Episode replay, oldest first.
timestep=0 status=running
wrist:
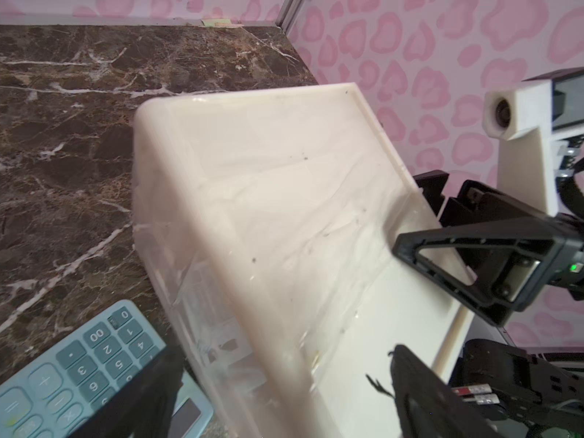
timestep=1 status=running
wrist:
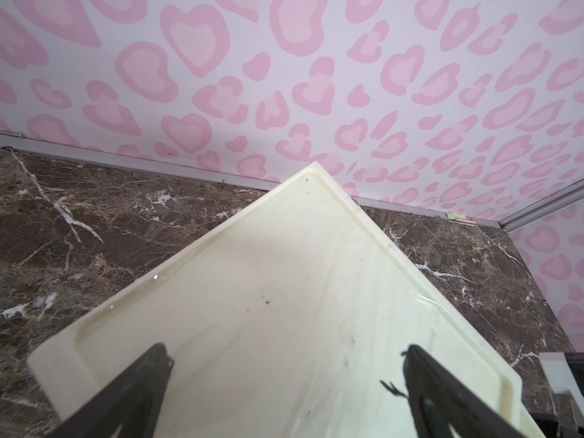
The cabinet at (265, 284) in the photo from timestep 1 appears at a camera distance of 13.2 cm.
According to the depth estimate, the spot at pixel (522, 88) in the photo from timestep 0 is 15.9 cm from the camera.
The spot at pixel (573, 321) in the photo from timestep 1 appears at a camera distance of 63.4 cm.
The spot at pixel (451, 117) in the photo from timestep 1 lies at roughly 41.8 cm from the camera.
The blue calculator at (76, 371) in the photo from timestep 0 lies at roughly 21.3 cm from the camera.
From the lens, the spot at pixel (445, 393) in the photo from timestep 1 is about 7.3 cm away.
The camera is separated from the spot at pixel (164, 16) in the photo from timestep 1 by 25.7 cm.
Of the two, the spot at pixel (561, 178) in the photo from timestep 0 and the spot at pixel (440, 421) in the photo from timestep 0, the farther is the spot at pixel (561, 178) in the photo from timestep 0.
